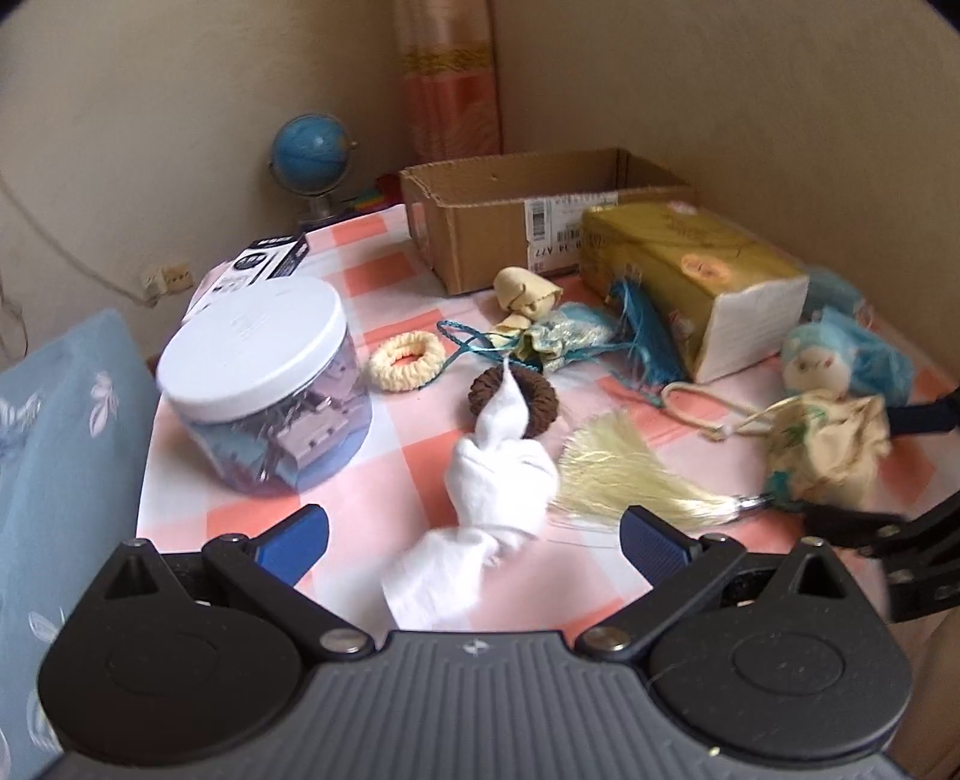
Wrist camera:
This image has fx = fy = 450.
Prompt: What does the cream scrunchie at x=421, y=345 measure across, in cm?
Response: 4.4 cm

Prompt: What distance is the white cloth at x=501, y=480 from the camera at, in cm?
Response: 16.2 cm

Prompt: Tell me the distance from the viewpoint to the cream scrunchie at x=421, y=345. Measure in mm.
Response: 270 mm

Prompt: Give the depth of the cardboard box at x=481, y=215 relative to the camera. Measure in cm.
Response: 27.6 cm

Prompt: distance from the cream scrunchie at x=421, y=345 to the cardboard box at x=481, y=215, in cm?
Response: 9.6 cm

